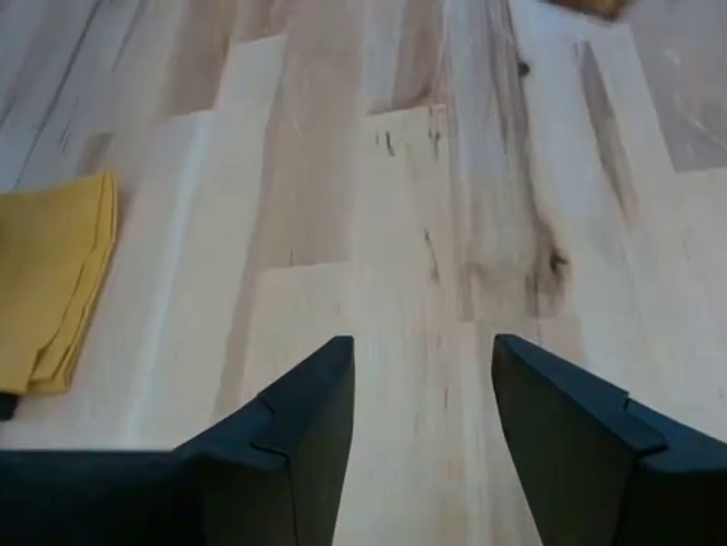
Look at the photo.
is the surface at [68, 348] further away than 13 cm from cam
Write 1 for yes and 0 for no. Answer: 1
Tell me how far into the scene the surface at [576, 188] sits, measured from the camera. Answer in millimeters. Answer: Around 200 mm.
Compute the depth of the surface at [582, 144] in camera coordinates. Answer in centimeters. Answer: Around 20.9 cm.
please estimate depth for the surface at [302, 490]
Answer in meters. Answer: Around 0.063 m.
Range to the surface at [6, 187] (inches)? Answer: Around 12.0 in.
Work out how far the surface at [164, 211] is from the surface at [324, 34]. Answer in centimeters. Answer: Around 13.9 cm.
